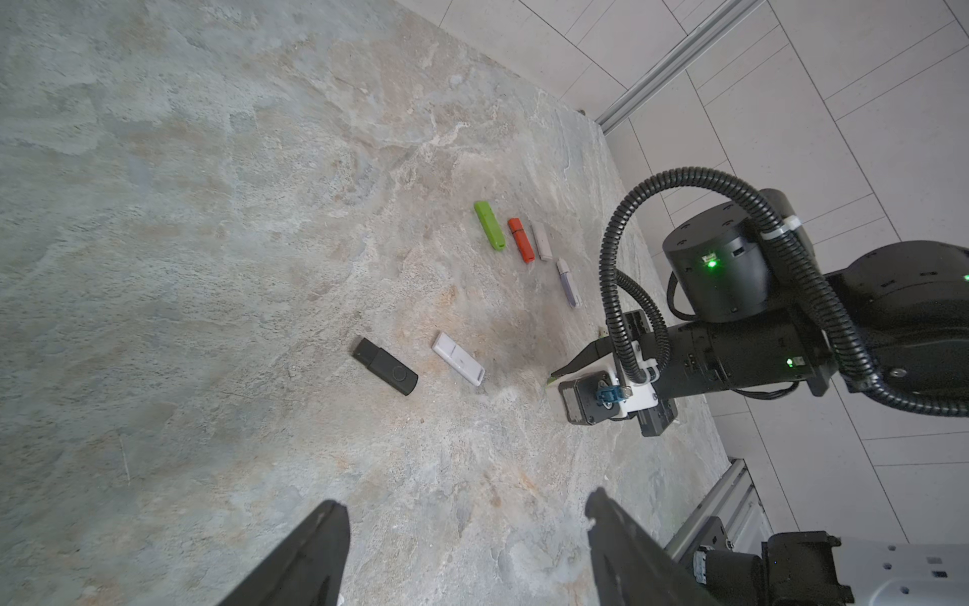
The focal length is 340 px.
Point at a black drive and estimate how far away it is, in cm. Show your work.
Pixel: (384, 364)
Edges: (356, 345), (414, 388)
Span in the image = sqrt((414 - 356)**2 + (388 - 345)**2) = 72 px
Physical span ~ 5.3 cm
Distance = focal length * physical span / span in the image = 340 * 5.3 / 72 = 25.0 cm
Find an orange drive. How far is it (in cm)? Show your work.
Pixel: (521, 241)
Edges: (511, 217), (531, 262)
Span in the image = sqrt((531 - 511)**2 + (262 - 217)**2) = 49 px
Physical span ~ 5.7 cm
Distance = focal length * physical span / span in the image = 340 * 5.7 / 49 = 39.6 cm
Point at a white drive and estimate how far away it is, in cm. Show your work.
Pixel: (458, 359)
Edges: (435, 338), (483, 380)
Span in the image = sqrt((483 - 435)**2 + (380 - 338)**2) = 64 px
Physical span ~ 5.8 cm
Distance = focal length * physical span / span in the image = 340 * 5.8 / 64 = 30.8 cm
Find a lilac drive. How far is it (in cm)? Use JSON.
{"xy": [569, 284], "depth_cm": 44.3}
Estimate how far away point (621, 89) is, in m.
0.715
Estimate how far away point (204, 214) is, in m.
0.217
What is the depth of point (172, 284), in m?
0.196
